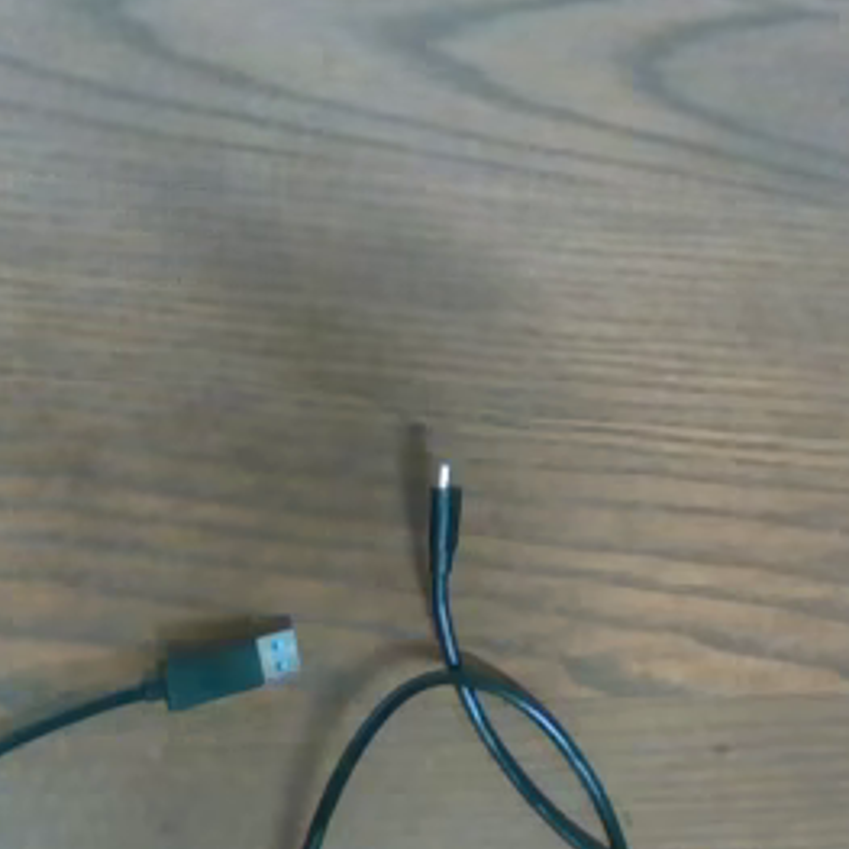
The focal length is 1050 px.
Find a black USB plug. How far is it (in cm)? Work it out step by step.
Pixel: (214, 673)
Endpoints: (159, 685), (294, 652)
Apparent size = √((294 - 159)² + (685 - 652)²) = 139 px
Actual size ≈ 3.9 cm
Depth = focal length × actual size / apparent size = 1050 × 3.9 / 139 = 29.5 cm
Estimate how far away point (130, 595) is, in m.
0.303
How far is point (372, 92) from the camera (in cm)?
37.8
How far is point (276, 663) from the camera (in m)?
0.302
